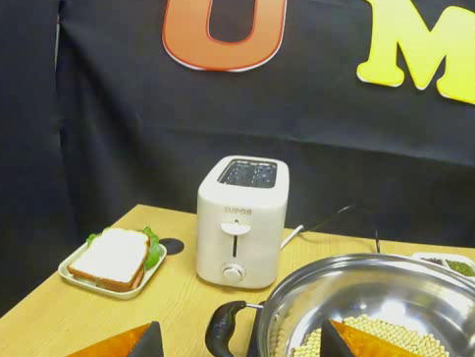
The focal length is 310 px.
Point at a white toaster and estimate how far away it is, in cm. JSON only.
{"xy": [241, 193], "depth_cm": 39.0}
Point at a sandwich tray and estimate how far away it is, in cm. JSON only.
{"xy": [63, 267], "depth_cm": 37.7}
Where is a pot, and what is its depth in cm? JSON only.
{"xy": [398, 289], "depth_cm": 31.3}
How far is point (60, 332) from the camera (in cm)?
28.2
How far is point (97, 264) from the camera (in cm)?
37.8
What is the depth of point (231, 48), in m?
0.60
